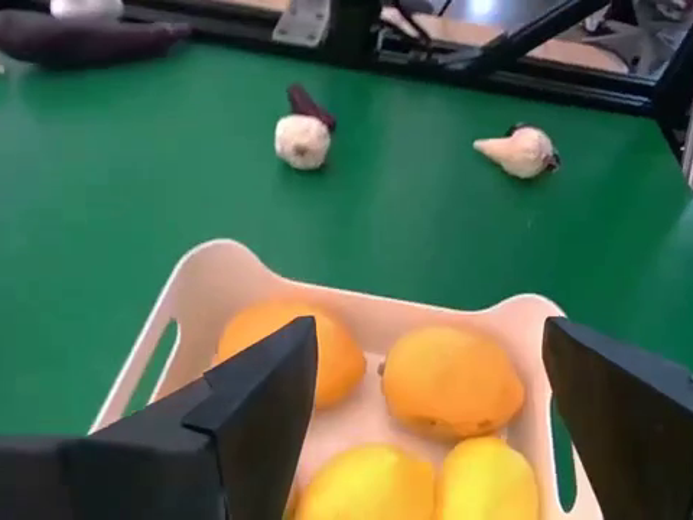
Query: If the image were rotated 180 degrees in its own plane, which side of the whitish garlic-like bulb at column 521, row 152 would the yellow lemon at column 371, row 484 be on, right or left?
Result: Right.
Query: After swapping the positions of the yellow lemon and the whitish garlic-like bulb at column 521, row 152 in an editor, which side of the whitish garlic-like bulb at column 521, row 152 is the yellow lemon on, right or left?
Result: Right.
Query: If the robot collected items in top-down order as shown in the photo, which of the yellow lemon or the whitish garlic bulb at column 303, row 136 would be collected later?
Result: The yellow lemon.
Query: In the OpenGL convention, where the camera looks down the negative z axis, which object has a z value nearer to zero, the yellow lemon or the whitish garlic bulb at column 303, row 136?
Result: The yellow lemon.
